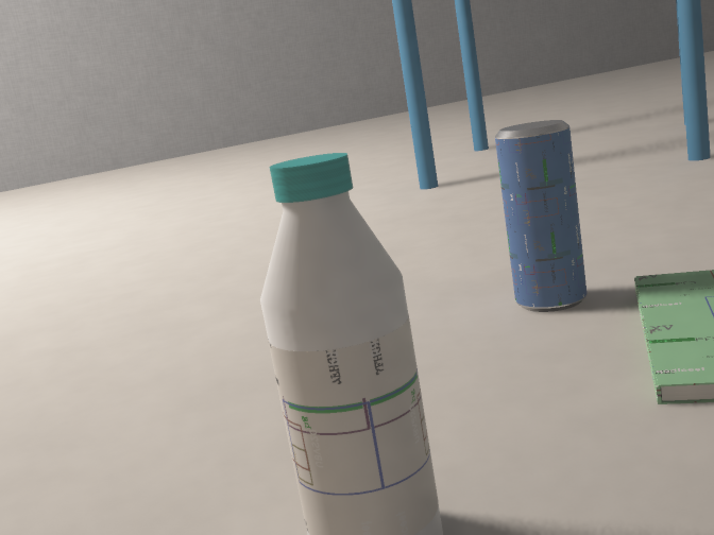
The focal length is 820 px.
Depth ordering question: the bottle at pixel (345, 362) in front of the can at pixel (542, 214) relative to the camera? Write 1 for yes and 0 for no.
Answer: 1
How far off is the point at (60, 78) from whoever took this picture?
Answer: roughly 2.554 metres
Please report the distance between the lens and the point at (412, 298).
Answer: roughly 0.691 metres
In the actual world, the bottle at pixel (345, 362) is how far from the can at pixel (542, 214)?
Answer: roughly 0.317 metres
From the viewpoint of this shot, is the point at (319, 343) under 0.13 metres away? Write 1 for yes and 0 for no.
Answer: 0
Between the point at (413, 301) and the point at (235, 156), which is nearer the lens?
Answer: the point at (413, 301)
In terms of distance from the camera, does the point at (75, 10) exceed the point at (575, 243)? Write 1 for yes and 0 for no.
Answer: 1
